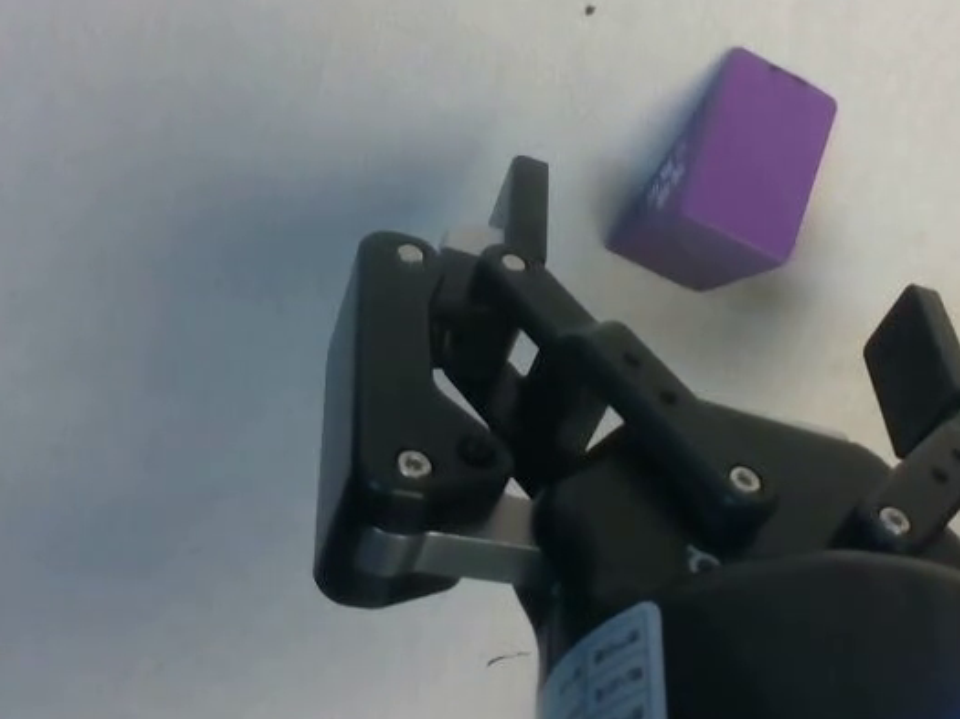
Grasp planning: width of the block?
1. 75 mm
2. 162 mm
3. 35 mm
3

Give an estimate of the overall length of the block.
1. 39 mm
2. 27 mm
3. 56 mm
4. 19 mm
3

